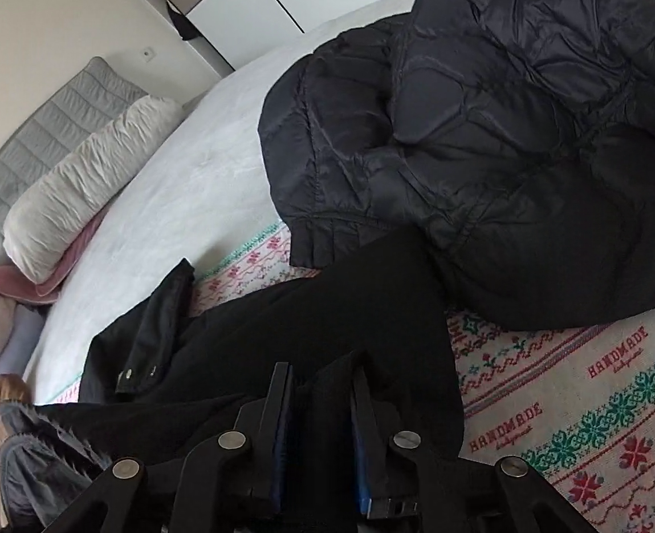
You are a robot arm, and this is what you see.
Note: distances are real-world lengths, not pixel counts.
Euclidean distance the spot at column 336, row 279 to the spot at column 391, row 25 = 40 cm
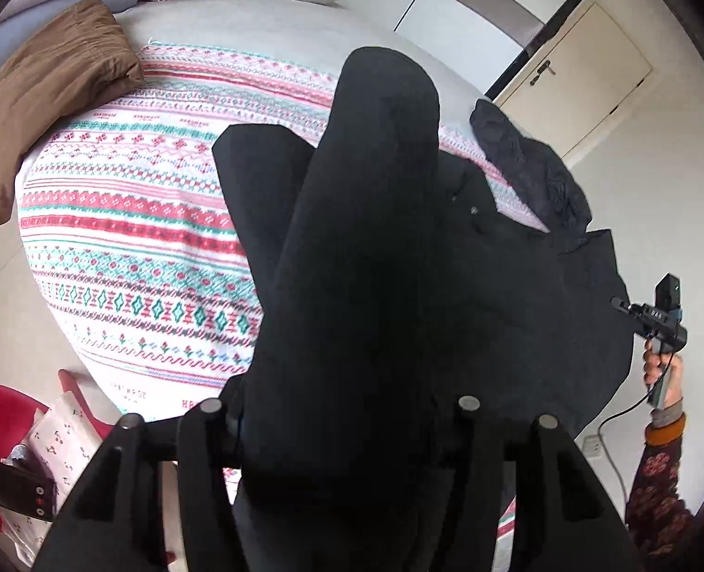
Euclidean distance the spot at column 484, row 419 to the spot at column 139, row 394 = 22 cm
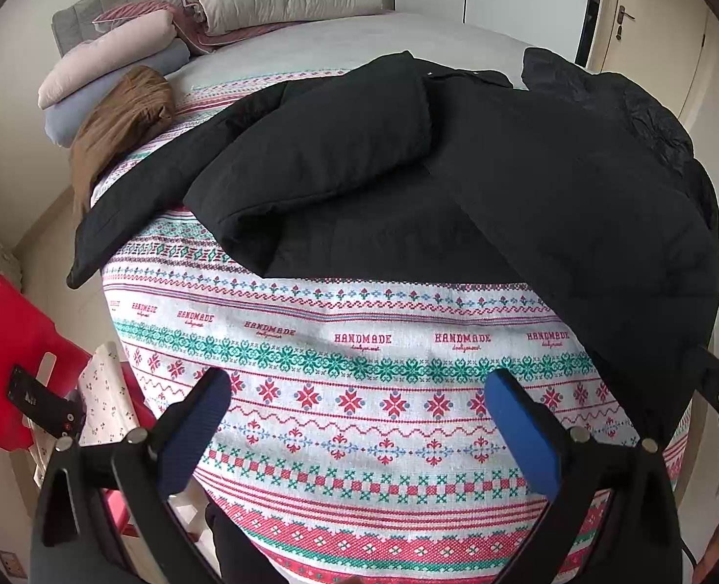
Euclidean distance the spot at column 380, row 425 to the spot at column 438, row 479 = 5 cm
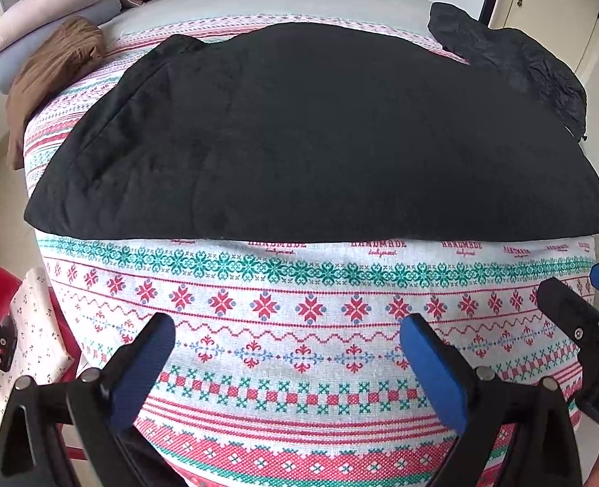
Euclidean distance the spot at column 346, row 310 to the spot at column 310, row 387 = 6 cm
